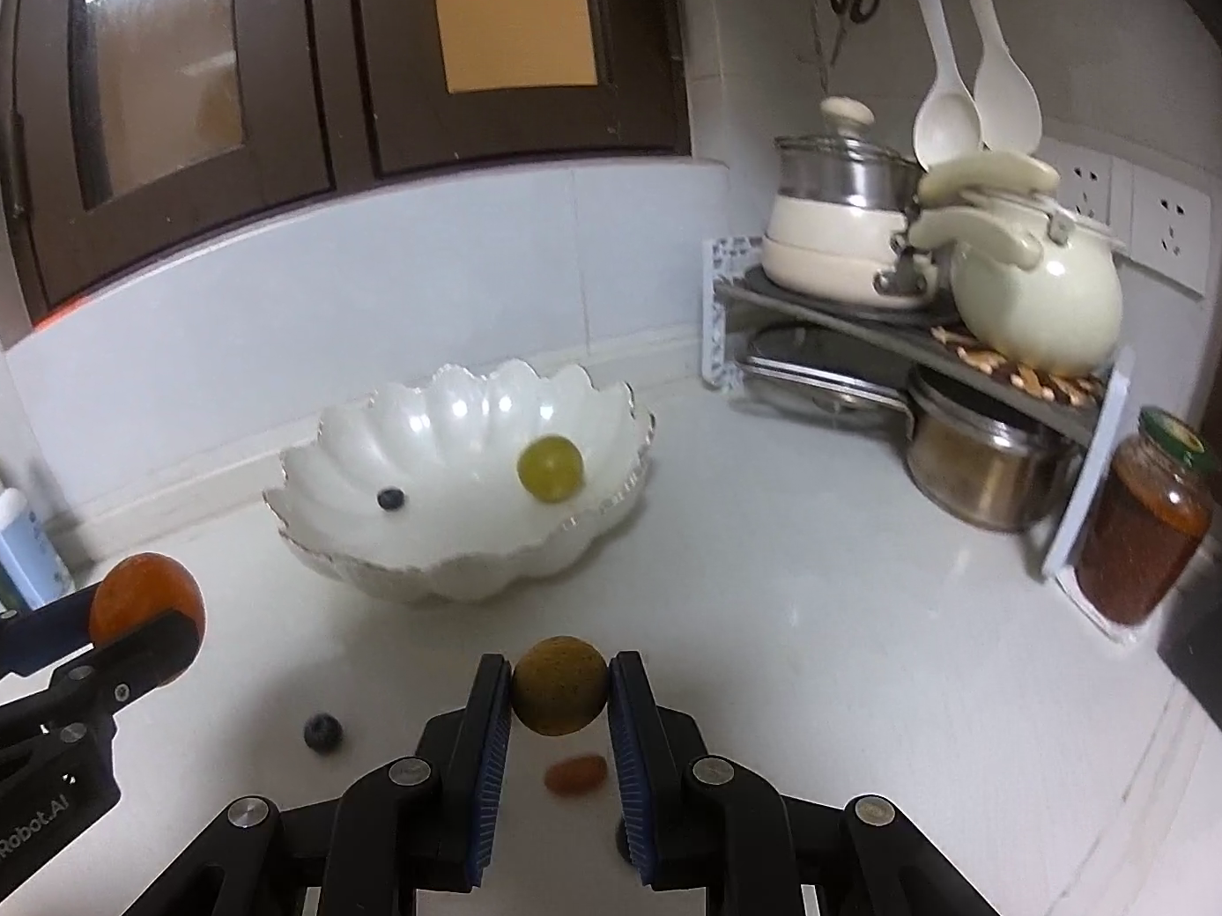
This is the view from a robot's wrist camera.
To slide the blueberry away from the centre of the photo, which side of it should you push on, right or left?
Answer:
right
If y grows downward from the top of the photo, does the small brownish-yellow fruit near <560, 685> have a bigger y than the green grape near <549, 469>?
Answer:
yes
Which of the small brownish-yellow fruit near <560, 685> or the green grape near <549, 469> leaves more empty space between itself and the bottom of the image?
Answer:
the green grape
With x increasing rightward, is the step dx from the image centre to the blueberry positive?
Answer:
no
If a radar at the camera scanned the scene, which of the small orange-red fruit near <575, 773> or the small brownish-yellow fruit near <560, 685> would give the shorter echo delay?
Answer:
the small brownish-yellow fruit
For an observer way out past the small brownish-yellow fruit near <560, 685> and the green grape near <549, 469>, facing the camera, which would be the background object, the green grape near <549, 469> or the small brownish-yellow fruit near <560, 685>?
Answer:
the small brownish-yellow fruit
